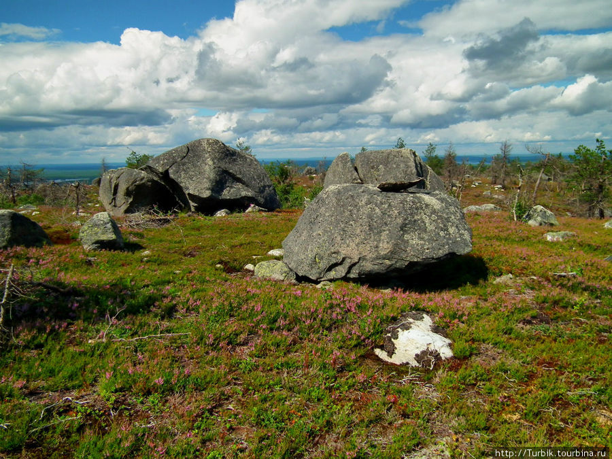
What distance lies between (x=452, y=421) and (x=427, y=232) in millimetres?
6144

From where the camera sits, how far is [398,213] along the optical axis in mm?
10930

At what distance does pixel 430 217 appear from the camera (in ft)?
35.7

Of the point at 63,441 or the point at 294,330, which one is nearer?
the point at 63,441

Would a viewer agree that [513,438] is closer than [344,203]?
Yes

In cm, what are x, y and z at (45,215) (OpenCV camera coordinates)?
(-2026, -111, 2522)

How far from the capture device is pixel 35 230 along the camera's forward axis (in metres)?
13.4

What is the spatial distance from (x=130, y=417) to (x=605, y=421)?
774 cm

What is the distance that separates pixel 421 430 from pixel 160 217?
20.8 m

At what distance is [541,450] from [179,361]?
6372mm

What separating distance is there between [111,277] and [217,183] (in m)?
17.8

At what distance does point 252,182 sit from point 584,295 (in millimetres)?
24195

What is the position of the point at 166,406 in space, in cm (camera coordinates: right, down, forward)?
(-236, 301, 550)

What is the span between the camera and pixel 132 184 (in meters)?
26.2

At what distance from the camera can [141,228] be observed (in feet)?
68.3

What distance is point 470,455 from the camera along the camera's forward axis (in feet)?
15.7

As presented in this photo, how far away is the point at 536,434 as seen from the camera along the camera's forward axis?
508cm

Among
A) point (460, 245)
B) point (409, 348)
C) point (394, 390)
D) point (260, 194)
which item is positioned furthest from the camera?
point (260, 194)

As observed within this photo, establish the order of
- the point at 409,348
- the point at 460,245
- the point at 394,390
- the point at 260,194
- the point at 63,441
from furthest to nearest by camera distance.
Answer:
the point at 260,194
the point at 460,245
the point at 409,348
the point at 394,390
the point at 63,441

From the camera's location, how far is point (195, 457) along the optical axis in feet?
15.5

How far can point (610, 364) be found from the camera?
671 cm

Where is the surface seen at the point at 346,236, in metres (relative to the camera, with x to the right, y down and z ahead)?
(1.38, 0.23, 11.09)

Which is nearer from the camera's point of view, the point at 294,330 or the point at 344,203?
the point at 294,330
